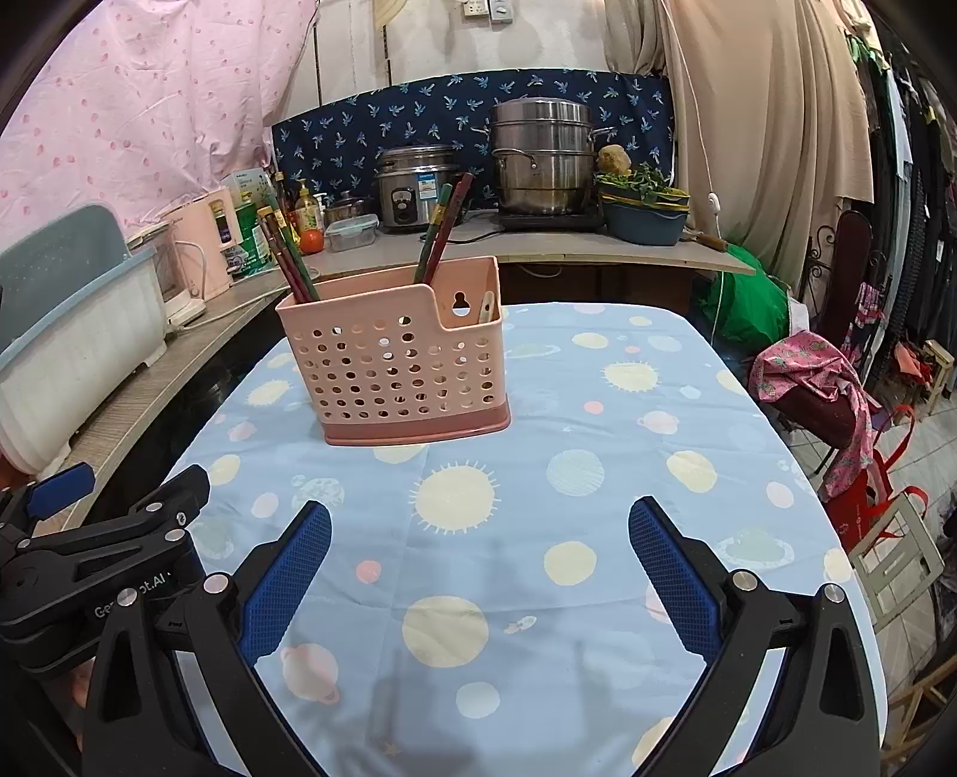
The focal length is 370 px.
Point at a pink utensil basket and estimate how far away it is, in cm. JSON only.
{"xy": [393, 365], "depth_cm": 29.6}
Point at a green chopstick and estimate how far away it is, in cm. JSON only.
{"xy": [426, 254], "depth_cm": 29.7}
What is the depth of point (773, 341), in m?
0.810
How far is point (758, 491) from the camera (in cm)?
24.4
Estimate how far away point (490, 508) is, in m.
0.273
